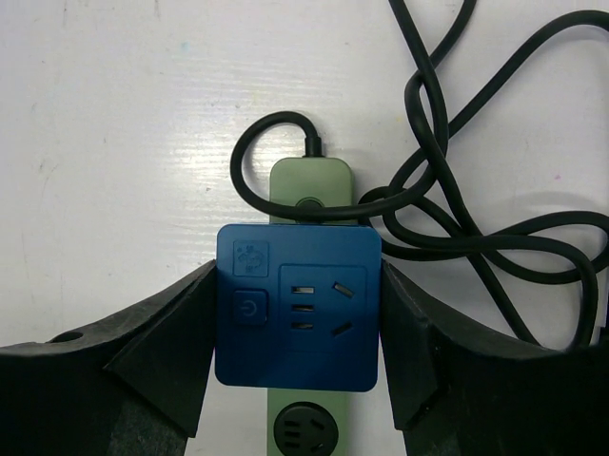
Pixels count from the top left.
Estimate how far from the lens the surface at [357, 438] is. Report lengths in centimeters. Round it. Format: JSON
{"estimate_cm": 23}

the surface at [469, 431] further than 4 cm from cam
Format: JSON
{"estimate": true}

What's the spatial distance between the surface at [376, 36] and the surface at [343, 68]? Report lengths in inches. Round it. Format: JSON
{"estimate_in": 1}

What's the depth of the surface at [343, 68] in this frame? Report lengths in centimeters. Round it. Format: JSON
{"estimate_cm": 22}

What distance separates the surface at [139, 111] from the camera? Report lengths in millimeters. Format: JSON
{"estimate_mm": 231}

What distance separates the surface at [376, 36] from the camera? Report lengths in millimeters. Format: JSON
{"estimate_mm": 212}

